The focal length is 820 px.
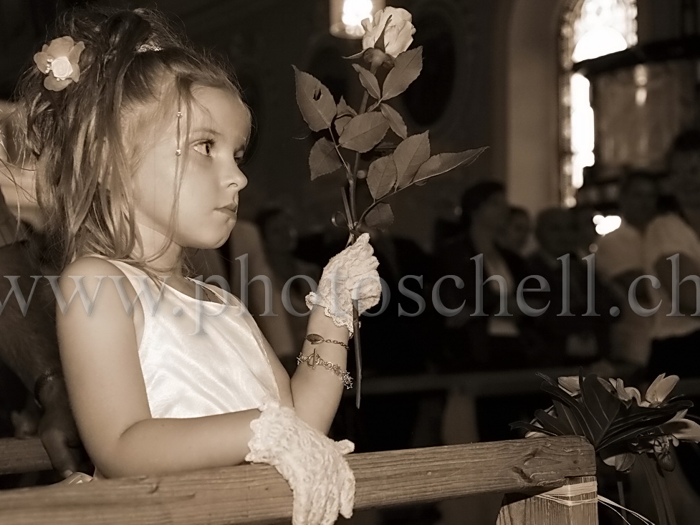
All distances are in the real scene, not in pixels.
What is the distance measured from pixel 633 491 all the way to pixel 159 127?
257cm

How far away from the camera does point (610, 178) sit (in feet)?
14.3

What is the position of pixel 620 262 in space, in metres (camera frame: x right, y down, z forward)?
(1.37, 0.00, 4.15)

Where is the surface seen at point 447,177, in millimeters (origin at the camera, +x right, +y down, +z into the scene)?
(539, -472, 4527)

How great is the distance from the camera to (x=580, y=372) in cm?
131

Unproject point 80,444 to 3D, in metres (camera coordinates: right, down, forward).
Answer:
(-0.50, 0.34, 1.51)

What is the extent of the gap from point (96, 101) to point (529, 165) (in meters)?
3.58

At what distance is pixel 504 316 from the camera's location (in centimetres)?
436

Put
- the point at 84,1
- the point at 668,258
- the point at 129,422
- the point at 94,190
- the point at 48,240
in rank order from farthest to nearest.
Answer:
the point at 668,258
the point at 84,1
the point at 48,240
the point at 94,190
the point at 129,422

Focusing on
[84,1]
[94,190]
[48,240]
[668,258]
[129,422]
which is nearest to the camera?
[129,422]

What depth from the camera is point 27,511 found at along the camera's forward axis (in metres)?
0.68

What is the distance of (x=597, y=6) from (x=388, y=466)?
13.7ft

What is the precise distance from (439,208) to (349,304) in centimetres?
326

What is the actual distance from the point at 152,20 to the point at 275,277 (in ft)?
7.79

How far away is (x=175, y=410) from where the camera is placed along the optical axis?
1.13 meters

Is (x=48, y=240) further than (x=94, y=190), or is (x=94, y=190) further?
(x=48, y=240)

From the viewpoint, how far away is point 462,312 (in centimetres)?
429

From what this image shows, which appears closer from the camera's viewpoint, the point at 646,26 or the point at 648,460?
the point at 648,460

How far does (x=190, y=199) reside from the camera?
119cm

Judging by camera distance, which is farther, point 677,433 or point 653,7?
point 653,7

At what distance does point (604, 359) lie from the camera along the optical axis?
4137 millimetres

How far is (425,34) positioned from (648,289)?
1.82 metres

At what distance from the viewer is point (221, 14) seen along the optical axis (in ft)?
12.2
